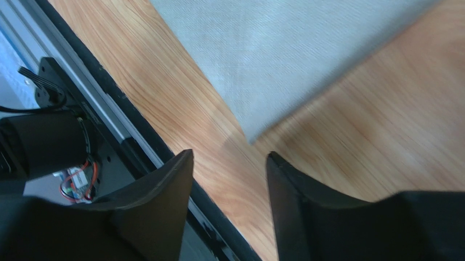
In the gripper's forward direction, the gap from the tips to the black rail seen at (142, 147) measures 2.1 in.
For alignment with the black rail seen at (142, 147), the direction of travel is left.
